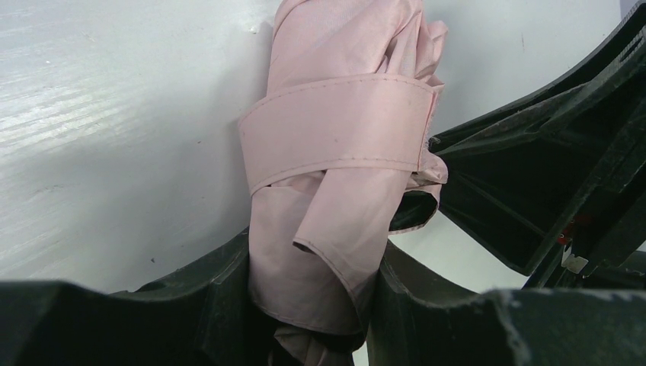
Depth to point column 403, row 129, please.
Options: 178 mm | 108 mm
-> 108 mm
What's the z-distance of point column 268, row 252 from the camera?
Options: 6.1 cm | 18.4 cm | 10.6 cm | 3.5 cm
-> 10.6 cm
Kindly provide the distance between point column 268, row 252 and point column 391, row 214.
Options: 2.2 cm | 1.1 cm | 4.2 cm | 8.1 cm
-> 4.2 cm
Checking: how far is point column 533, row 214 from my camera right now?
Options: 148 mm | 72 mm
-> 148 mm
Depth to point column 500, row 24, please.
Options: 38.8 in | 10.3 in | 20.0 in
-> 10.3 in
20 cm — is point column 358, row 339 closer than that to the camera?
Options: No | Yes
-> Yes
